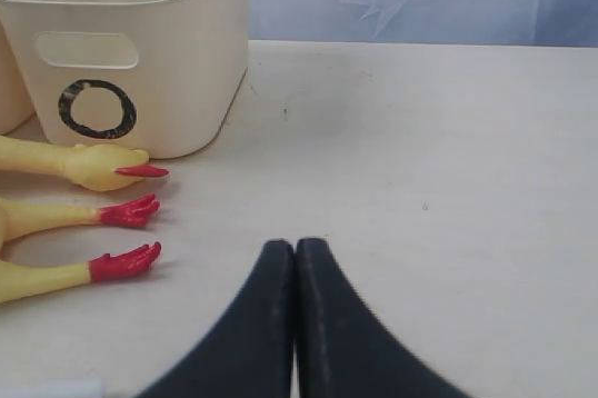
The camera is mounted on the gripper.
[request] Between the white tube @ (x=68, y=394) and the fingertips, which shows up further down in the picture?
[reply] the white tube @ (x=68, y=394)
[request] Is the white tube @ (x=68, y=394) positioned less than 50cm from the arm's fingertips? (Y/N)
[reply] Y
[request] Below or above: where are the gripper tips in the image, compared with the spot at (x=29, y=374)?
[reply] above
